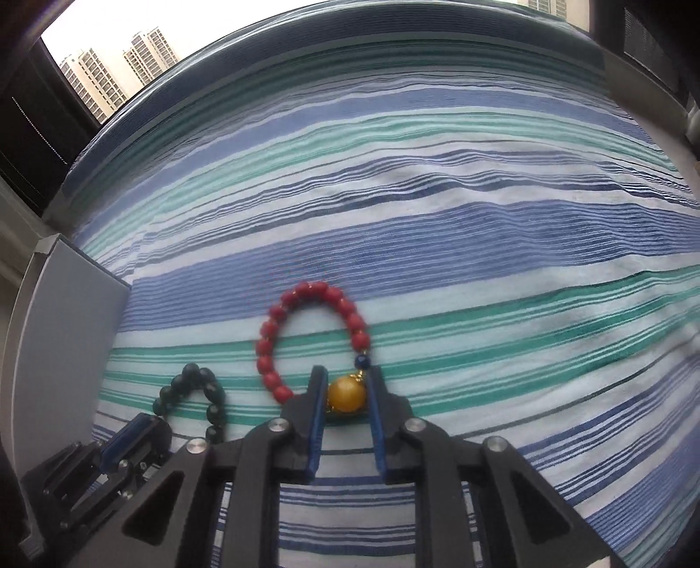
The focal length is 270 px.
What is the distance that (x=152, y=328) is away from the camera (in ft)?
0.56

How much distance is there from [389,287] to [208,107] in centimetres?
41.0

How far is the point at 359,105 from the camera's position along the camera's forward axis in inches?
9.00

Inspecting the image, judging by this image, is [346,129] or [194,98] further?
[194,98]

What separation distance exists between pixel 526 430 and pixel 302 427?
100mm

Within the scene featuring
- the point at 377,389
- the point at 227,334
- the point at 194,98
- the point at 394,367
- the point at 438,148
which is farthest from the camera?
the point at 194,98

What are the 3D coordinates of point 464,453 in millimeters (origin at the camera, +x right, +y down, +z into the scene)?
(36, 46, 66)

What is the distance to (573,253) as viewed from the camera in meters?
0.12

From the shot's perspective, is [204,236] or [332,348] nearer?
[332,348]

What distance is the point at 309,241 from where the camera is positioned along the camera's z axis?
16.4 cm

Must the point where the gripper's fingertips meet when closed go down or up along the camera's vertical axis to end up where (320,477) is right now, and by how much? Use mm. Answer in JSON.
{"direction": "down", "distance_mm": 47}

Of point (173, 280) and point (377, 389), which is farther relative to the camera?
point (173, 280)

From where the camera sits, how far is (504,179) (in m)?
0.15

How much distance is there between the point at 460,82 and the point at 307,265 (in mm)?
298

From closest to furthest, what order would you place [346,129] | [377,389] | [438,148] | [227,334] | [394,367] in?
[377,389], [394,367], [227,334], [438,148], [346,129]

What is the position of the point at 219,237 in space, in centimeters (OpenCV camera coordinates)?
(-9.7, -4.8, 18.8)

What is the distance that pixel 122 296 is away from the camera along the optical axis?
0.18m

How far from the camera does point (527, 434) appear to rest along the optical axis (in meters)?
0.09

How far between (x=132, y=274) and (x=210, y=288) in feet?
0.42

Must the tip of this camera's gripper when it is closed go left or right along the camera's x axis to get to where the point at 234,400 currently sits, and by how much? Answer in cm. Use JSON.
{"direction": "left", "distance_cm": 6.3}

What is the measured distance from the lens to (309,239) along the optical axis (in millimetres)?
165

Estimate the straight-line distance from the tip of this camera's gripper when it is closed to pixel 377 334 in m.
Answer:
0.02

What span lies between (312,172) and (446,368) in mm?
169

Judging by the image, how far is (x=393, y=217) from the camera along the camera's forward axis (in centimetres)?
15.7

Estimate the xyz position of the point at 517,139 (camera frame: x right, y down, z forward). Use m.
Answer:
(0.147, -0.139, 0.165)

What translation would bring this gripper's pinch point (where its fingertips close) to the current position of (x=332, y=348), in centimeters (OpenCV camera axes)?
(-0.8, -1.2, 0.4)

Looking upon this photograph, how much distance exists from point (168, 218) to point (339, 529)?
11.67 inches
